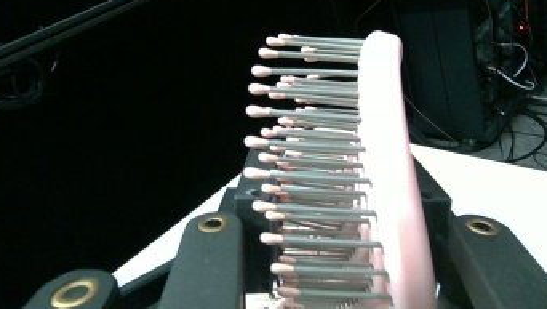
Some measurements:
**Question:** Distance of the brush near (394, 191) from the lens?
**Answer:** Somewhere near 6.9 cm.

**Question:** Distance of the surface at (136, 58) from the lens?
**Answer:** Somewhere near 95.0 cm.

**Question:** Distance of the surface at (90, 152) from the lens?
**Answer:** Somewhere near 95.2 cm.

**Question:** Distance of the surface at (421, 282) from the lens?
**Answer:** Somewhere near 6.6 cm.

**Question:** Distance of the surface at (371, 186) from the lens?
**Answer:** Somewhere near 7.4 cm.

